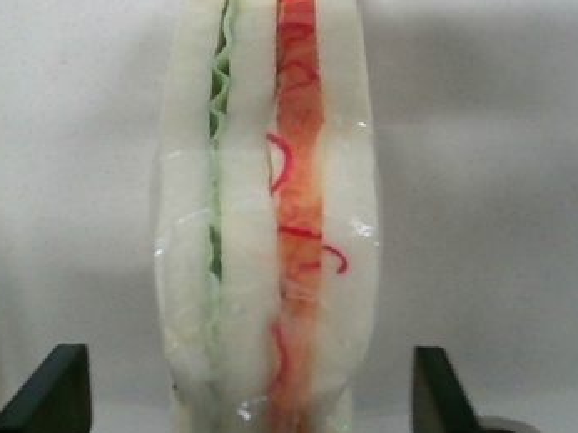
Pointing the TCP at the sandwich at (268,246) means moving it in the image up.
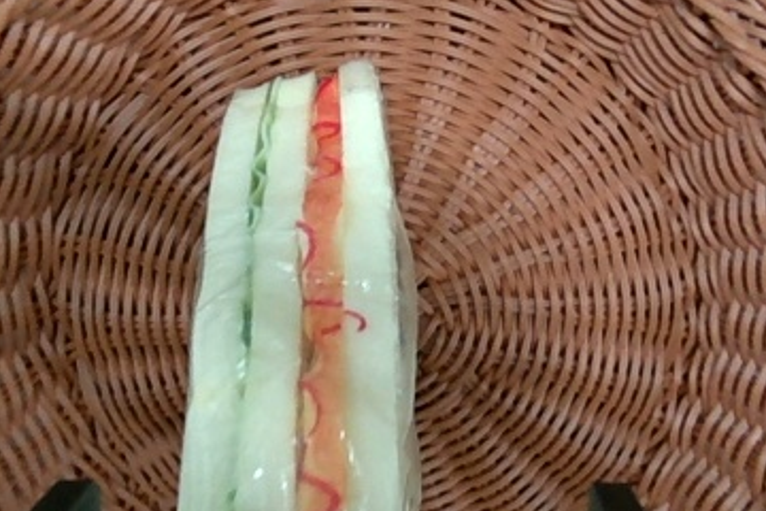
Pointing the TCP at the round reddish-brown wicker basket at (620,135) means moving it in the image up.
